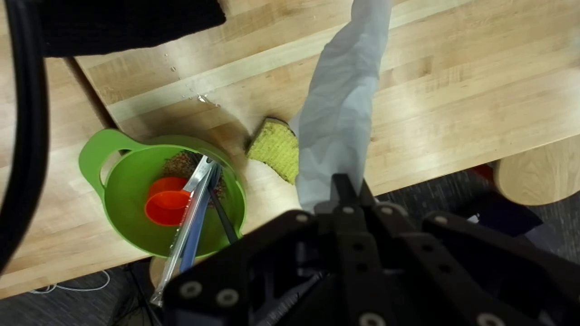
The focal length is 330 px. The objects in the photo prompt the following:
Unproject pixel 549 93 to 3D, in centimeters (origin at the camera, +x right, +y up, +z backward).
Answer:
(38.8, 10.4, -49.8)

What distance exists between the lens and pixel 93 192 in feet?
1.73

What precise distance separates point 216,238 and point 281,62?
0.27 meters

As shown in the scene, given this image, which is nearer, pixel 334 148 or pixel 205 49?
pixel 334 148

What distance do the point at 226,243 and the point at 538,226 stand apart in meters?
1.74

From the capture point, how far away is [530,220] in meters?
1.67

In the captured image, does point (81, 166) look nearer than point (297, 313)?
No

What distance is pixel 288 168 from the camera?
49.3cm

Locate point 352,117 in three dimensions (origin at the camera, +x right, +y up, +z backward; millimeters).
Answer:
(31, 23, -167)

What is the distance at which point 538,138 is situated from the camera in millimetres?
533

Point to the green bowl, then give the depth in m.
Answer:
[124, 198], 0.475 m

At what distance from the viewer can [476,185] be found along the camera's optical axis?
1822mm

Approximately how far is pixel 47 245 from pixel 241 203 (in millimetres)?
392

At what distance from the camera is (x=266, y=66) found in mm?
453

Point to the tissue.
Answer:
(338, 108)

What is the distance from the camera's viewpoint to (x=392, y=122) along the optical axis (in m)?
0.51

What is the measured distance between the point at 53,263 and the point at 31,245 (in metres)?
0.05

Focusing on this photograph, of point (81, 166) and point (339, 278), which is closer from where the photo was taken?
point (339, 278)

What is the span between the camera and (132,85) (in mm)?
455
